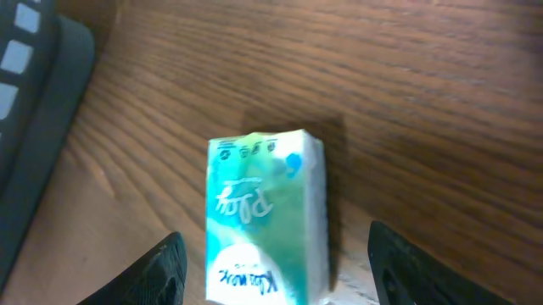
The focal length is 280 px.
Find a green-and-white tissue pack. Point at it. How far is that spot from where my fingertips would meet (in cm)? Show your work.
Where the fingertips would meet: pixel (268, 252), depth ~ 9.5 cm
Green-and-white tissue pack: pixel (267, 215), depth ~ 11.2 cm
Ahead = object depth - fingertip depth = 11.2 - 9.5 = 1.7 cm
Right of the fingertips ~ 0.0 cm
Down from the fingertips ~ -0.9 cm
Distance = sqrt(ahead**2 + right**2 + down**2) = sqrt(1.7**2 + 0.0**2 + (-0.9)**2) = 1.9 cm
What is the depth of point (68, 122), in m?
0.240
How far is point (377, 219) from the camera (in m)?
0.121
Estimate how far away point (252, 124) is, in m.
0.157
